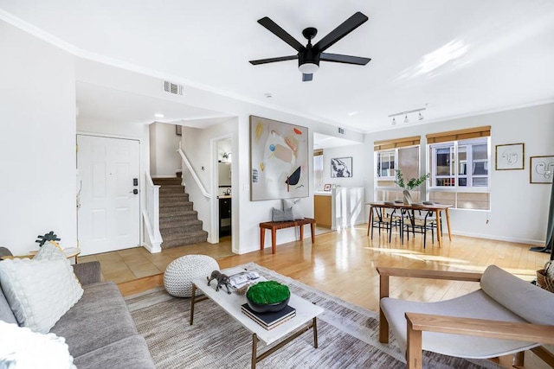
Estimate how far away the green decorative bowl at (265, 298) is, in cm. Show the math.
Opposite edges: (245, 296), (290, 296)
Actual span ≈ 27.9 cm
Span in the image = 290 − 245 = 45 px
Focal length ≈ 250 px
Depth = focal length × actual span ÷ span in the image = 250 × 27.9 ÷ 45 = 155.0 cm
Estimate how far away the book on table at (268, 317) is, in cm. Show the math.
Opposite edges: (241, 311), (295, 313)
Actual span ≈ 32.6 cm
Span in the image = √((295 − 241)² + (313 − 311)²) = 54 px
Depth = focal length × actual span ÷ span in the image = 250 × 32.6 ÷ 54 = 150.9 cm
